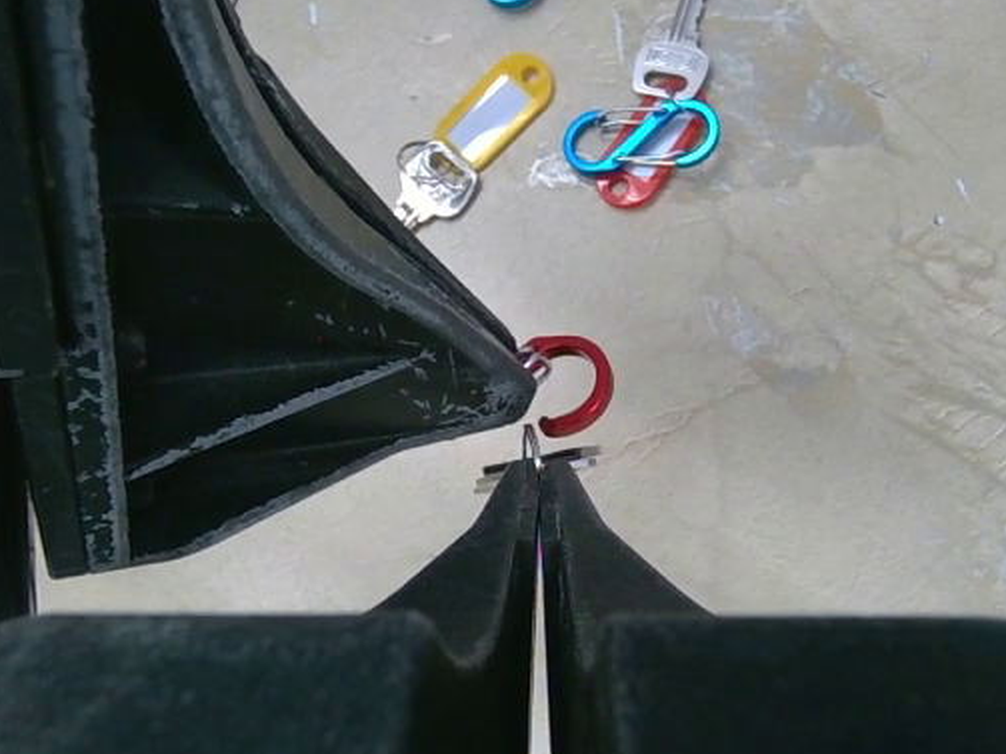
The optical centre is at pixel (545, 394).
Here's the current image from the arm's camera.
Relative to the camera, what is the 3D location of the yellow tag? Give three values in centimeters along the axes x right, y forward, z up. Answer: [-1.0, 27.0, 10.5]
Tell me the coordinates of the blue clip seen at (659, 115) in the camera's frame of reference, where the axes are x right, y forward, z up, in centimeters. Answer: [3.7, 25.9, 9.2]
